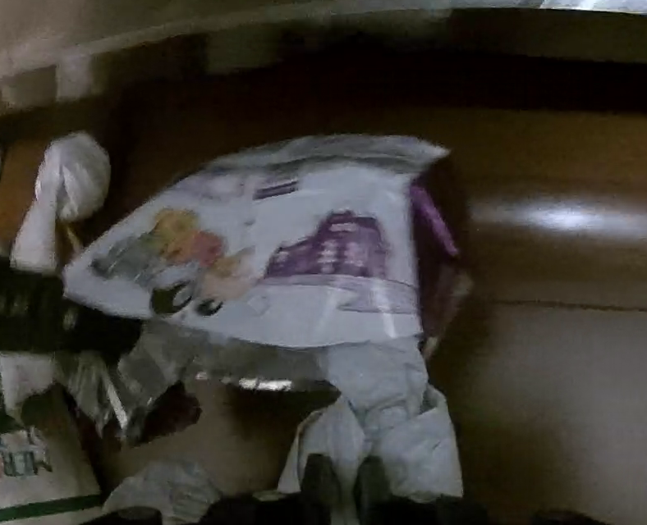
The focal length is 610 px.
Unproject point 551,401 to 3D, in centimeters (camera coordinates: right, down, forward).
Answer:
(9.2, 5.5, 23.2)

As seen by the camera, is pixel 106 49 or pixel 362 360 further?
pixel 106 49

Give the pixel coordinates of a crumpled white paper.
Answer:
[399,425]

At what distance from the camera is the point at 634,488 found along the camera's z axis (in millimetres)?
212

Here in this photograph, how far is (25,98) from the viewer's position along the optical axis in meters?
0.245

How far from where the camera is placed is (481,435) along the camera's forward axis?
23.7 cm

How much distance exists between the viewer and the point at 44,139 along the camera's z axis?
1.158 ft

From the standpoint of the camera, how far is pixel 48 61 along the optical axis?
0.702 ft

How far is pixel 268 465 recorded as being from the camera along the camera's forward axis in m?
0.266

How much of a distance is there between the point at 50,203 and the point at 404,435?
225 millimetres

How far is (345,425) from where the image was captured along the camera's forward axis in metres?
0.143

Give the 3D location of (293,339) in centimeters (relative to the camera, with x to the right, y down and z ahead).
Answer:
(-0.8, 2.0, 16.0)

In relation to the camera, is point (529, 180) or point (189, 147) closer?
point (529, 180)

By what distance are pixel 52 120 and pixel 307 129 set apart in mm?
175

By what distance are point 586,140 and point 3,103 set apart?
264 mm

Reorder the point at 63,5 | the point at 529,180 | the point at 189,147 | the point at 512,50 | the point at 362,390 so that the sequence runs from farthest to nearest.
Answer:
the point at 189,147 > the point at 529,180 > the point at 63,5 > the point at 512,50 > the point at 362,390

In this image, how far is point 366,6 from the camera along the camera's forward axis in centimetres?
17.4

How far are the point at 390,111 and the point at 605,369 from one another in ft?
0.497
